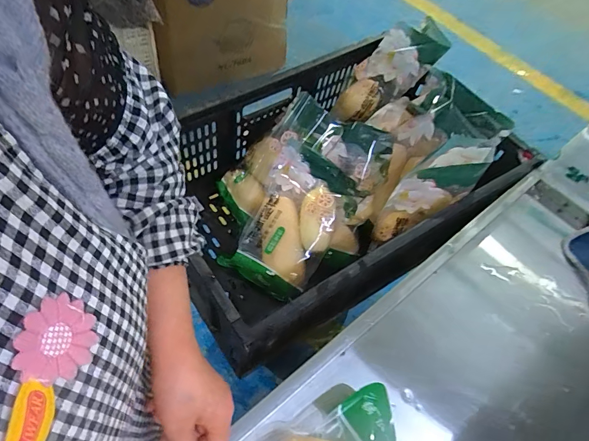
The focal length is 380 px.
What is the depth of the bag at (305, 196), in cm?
71.4
